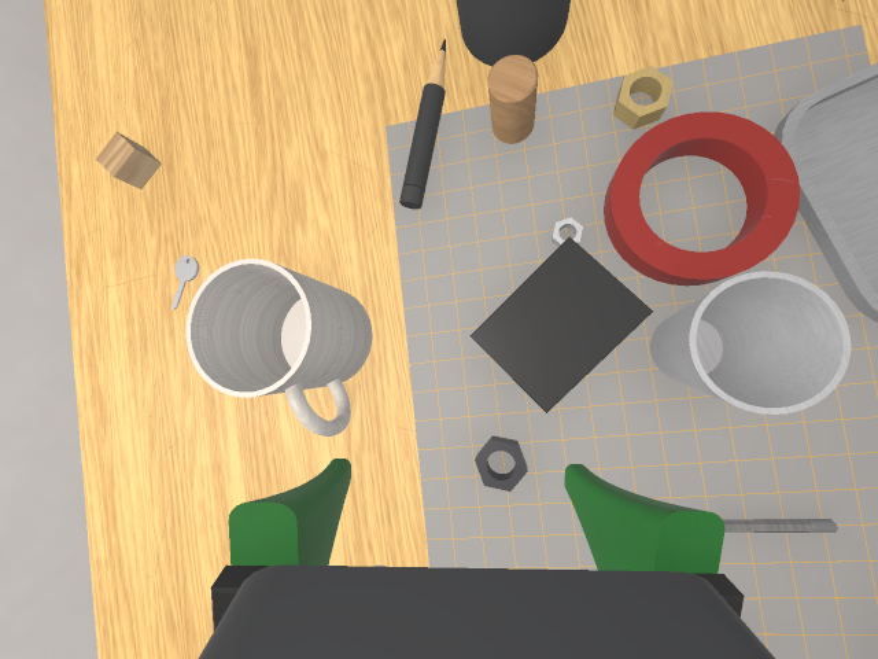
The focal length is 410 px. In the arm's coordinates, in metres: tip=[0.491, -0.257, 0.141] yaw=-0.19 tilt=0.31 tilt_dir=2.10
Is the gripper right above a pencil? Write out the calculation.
Pencil: pixel (779, 526)
Where the gripper would land: (491, 405)
Offset right in the image ~ 0.184 m
Offset up in the image ~ -0.066 m
Image right, in the arm's axes = (cos(yaw), sin(yaw)) = (cos(-0.19), sin(-0.19)) = (0.982, -0.189)
Image up, in the arm's axes = (-sin(yaw), cos(yaw)) = (0.189, 0.982)
Move = offset right * image right + offset up * image up = 0.184 * (0.982, -0.189) + (-0.066) * (0.189, 0.982) = (0.168, -0.100) m
New position = tip + move = (0.491, -0.257) + (0.168, -0.100) = (0.659, -0.357) m
Length of the move = sqrt(0.168**2 + (-0.100)**2) = 0.196 m
Lined up (within 0.02 m)? 0.196 >= 0.02, so no
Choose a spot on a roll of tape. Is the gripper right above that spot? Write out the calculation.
Roll of tape: pixel (736, 153)
Where the gripper would land: (491, 405)
Offset right in the image ~ 0.158 m
Offset up in the image ~ 0.175 m
Image right, in the arm's axes = (cos(yaw), sin(yaw)) = (cos(-0.19), sin(-0.19)) = (0.982, -0.189)
Image up, in the arm's axes = (-sin(yaw), cos(yaw)) = (0.189, 0.982)
Move = offset right * image right + offset up * image up = 0.158 * (0.982, -0.189) + 0.175 * (0.189, 0.982) = (0.188, 0.142) m
New position = tip + move = (0.491, -0.257) + (0.188, 0.142) = (0.679, -0.115) m
Length of the move = sqrt(0.188**2 + 0.142**2) = 0.236 m
Lined up (within 0.02 m)? 0.236 >= 0.02, so no
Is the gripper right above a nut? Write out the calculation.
Nut: pixel (495, 477)
Where the gripper would land: (491, 405)
Offset right in the image ~ 0.004 m
Offset up in the image ~ -0.049 m
Image right, in the arm's axes = (cos(yaw), sin(yaw)) = (cos(-0.19), sin(-0.19)) = (0.982, -0.189)
Image up, in the arm's axes = (-sin(yaw), cos(yaw)) = (0.189, 0.982)
Move = offset right * image right + offset up * image up = 0.004 * (0.982, -0.189) + (-0.049) * (0.189, 0.982) = (-0.005, -0.049) m
New position = tip + move = (0.491, -0.257) + (-0.005, -0.049) = (0.486, -0.306) m
Length of the move = sqrt((-0.005)**2 + (-0.049)**2) = 0.049 m
Lined up (within 0.02 m)? 0.049 >= 0.02, so no
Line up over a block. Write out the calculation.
Block: pixel (560, 324)
Where the gripper would land: (491, 405)
Offset right in the image ~ 0.040 m
Offset up in the image ~ 0.053 m
Image right, in the arm's axes = (cos(yaw), sin(yaw)) = (cos(-0.19), sin(-0.19)) = (0.982, -0.189)
Image up, in the arm's axes = (-sin(yaw), cos(yaw)) = (0.189, 0.982)
Move = offset right * image right + offset up * image up = 0.040 * (0.982, -0.189) + 0.053 * (0.189, 0.982) = (0.049, 0.044) m
New position = tip + move = (0.491, -0.257) + (0.049, 0.044) = (0.540, -0.213) m
Length of the move = sqrt(0.049**2 + 0.044**2) = 0.066 m
Lined up already (within 0.02 m)? 0.066 >= 0.02, so no
